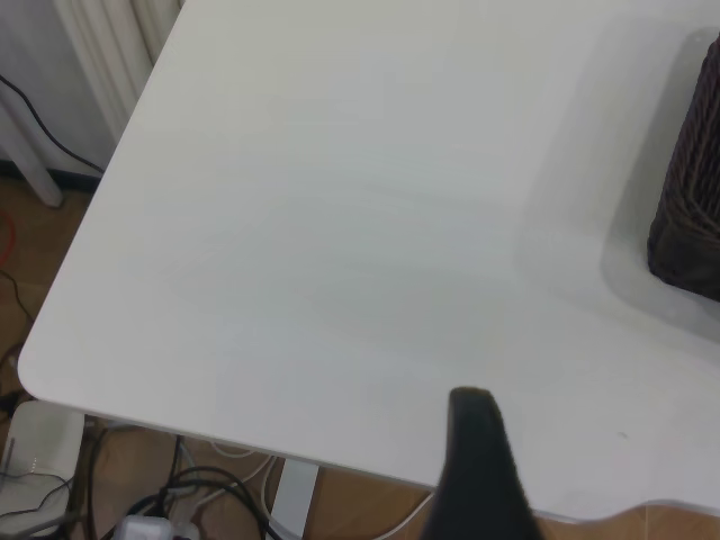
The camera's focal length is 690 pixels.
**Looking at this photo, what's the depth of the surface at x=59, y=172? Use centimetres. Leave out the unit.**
140.9

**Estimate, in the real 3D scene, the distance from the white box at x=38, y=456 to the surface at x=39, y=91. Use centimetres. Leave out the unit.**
62.1

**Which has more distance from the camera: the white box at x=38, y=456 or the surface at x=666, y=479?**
white box at x=38, y=456

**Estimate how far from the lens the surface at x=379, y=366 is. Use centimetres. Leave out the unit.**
48.8

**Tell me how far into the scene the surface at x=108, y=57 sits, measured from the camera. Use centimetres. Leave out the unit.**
84.9

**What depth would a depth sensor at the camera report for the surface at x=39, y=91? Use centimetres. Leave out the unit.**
117.4

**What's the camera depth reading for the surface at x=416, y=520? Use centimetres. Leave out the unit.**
116.5

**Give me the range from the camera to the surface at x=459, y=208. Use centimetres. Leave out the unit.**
54.7

